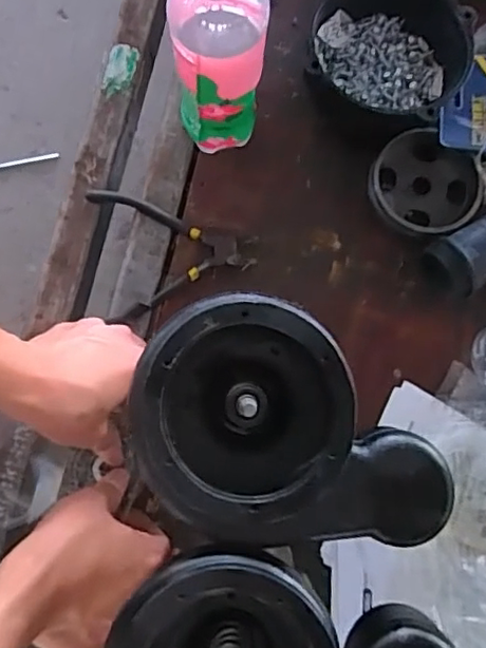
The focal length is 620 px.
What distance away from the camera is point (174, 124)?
1.712ft

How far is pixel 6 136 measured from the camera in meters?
1.372

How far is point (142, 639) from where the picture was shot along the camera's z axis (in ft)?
1.055

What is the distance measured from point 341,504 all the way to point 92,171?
34.8cm

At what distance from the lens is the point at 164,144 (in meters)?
0.521

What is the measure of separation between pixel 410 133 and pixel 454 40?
0.090 meters

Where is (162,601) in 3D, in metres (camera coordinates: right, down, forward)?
(-0.040, 0.128, 0.320)

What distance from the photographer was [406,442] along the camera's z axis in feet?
1.103

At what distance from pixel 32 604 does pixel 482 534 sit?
0.334 meters

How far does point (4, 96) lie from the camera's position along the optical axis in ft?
4.491

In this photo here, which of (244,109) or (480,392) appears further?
(480,392)

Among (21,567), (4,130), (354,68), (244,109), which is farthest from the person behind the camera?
(4,130)

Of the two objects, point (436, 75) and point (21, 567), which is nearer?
point (21, 567)

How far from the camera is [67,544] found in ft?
1.239

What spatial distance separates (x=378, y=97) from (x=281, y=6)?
14.0cm

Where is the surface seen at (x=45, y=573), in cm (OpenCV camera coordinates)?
(-10.9, 13.3, 36.1)

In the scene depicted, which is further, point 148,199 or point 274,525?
point 148,199

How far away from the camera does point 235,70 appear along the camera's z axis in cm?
36.5

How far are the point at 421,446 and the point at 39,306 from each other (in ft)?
1.051

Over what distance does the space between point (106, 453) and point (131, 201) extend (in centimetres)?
20.3

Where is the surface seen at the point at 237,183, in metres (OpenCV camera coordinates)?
(-0.006, -0.125, 0.526)

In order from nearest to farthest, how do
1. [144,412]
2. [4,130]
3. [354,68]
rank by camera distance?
[144,412] → [354,68] → [4,130]

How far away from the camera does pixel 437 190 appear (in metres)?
0.531
